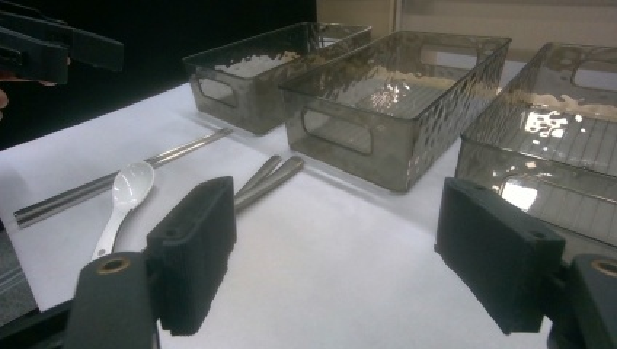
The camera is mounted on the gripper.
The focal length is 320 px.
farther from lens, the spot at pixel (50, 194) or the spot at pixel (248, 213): spot at pixel (50, 194)
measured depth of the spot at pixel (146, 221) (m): 0.294
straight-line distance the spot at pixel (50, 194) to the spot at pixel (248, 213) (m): 0.233
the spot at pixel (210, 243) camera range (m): 0.078
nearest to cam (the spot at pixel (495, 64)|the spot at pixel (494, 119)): spot at pixel (494, 119)
